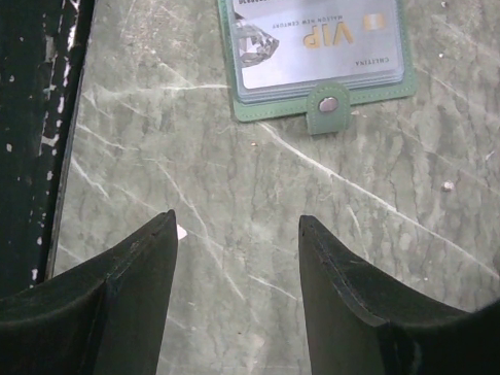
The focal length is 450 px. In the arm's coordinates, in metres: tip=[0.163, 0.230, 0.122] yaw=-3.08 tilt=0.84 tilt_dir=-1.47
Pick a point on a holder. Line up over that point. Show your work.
Holder: at (312, 18)
Where the gripper would land: (252, 195)
Offset right in the picture ≈ 0.033 m
Offset up in the picture ≈ 0.099 m
Picture right, in the arm's axes = (cos(yaw), sin(yaw)) = (cos(-3.08), sin(-3.08)) = (-0.998, -0.062)
Picture up, in the arm's axes = (-sin(yaw), cos(yaw)) = (0.062, -0.998)
Move = offset right * picture right + offset up * picture up = 0.033 * (-0.998, -0.062) + 0.099 * (0.062, -0.998) = (-0.027, -0.101) m
New position = tip + move = (0.163, 0.230) + (-0.027, -0.101) = (0.136, 0.129) m
Length of the move = sqrt((-0.027)^2 + (-0.101)^2) = 0.105 m
Lined up already (within 0.02 m)? 0.105 >= 0.02, so no
